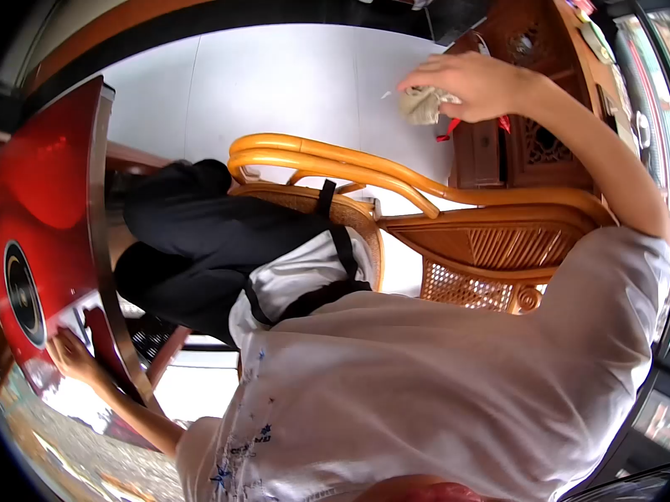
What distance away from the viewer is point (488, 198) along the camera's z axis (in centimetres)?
40.1

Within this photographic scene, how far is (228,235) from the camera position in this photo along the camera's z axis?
44.4cm

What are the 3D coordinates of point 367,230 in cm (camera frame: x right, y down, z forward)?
(8.6, -5.4, 67.8)

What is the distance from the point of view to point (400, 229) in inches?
24.15

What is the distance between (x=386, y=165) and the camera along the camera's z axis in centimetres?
41.9

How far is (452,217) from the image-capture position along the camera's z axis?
44.9cm

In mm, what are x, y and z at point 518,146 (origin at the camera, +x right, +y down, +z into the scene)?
(566, -322, 605)

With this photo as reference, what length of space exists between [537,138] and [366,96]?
2.508 feet

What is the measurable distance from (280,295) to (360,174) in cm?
25.9

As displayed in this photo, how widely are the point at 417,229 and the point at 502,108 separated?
0.375 meters

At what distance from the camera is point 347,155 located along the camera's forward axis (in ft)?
1.326

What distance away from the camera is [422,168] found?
1.084m

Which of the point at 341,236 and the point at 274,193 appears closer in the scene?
the point at 341,236

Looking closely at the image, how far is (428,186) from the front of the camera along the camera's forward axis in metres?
0.431

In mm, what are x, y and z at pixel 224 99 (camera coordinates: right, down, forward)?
(-480, -629, 883)

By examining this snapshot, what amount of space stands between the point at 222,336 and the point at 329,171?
0.433m

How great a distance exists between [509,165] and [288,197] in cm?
68.1

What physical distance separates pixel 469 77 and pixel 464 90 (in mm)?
18

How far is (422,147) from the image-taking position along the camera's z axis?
1.072 m
